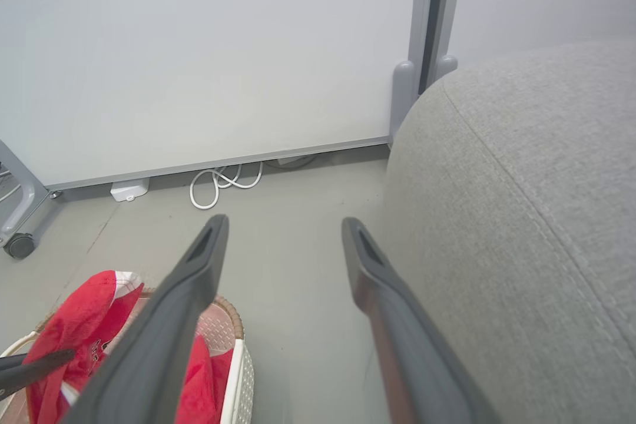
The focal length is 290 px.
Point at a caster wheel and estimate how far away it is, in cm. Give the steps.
Position in the image: (20, 245)
Edge pixels: (10, 255), (31, 235)
Apparent size = √((31 − 10)² + (255 − 235)²) = 29 px
Actual size ≈ 6.5 cm
Distance from the camera = focal length × actual size / apparent size = 290 × 6.5 / 29 = 65.0 cm
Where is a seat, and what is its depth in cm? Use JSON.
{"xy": [531, 206], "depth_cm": 15.6}
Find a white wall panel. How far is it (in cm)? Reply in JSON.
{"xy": [178, 77], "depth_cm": 56.7}
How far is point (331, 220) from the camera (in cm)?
61.8
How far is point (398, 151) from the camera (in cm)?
32.4
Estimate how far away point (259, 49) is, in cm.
53.1
